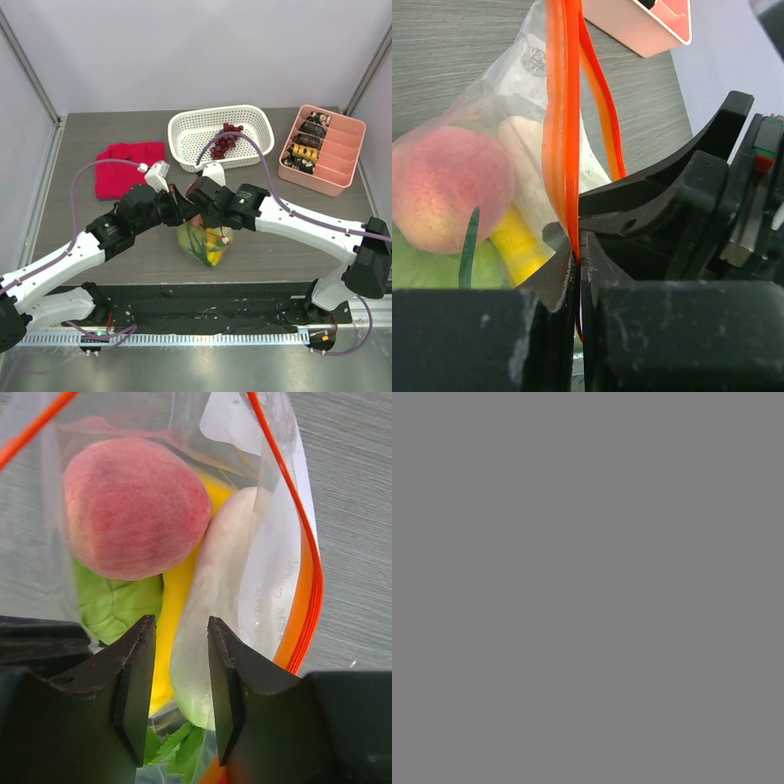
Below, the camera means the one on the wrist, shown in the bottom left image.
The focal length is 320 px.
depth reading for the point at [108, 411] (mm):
264
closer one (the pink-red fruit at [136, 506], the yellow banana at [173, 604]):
pink-red fruit
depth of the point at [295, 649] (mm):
131
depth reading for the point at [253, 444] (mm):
273
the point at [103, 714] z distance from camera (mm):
61
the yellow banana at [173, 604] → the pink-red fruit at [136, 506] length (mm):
71
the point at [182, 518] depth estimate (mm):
150
